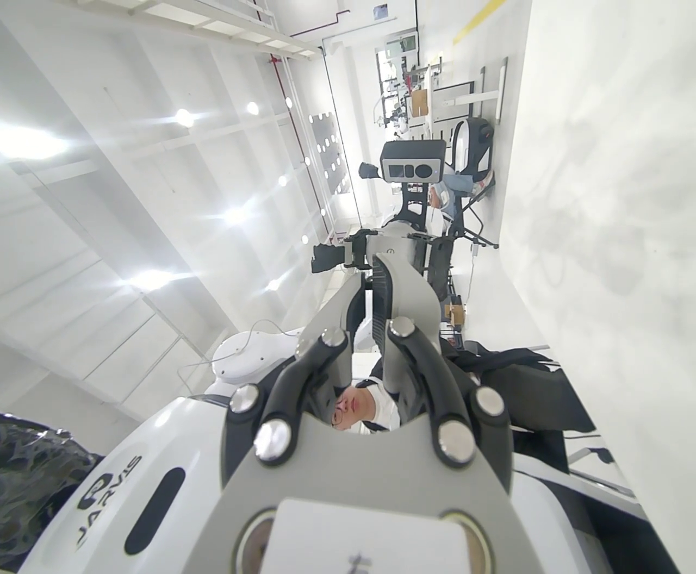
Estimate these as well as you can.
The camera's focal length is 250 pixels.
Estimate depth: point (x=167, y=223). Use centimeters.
Maybe 352.3 centimeters.

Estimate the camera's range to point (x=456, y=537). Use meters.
0.046 meters from the camera.

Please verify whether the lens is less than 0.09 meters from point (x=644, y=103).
no

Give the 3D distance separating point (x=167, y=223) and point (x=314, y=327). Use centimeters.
Straight line: 454.7 centimeters.

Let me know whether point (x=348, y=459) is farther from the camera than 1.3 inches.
yes

